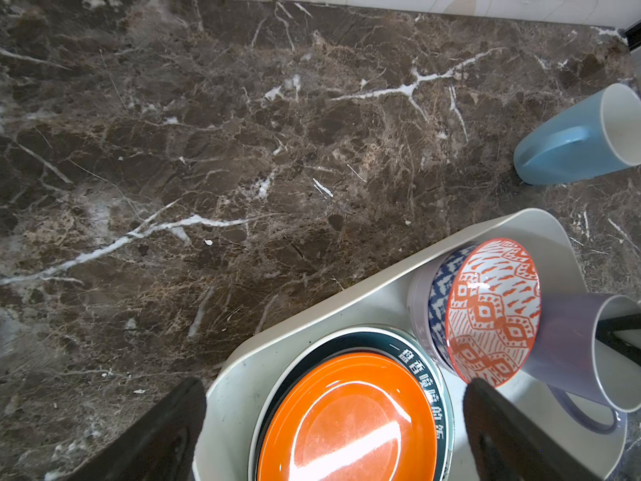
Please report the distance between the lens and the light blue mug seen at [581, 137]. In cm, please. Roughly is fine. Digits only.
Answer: 26
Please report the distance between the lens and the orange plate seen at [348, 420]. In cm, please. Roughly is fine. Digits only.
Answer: 22
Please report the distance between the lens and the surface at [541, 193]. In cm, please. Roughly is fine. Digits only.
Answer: 36
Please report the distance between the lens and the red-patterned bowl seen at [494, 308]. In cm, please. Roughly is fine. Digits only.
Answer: 26
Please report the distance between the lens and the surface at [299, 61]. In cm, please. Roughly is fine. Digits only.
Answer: 28
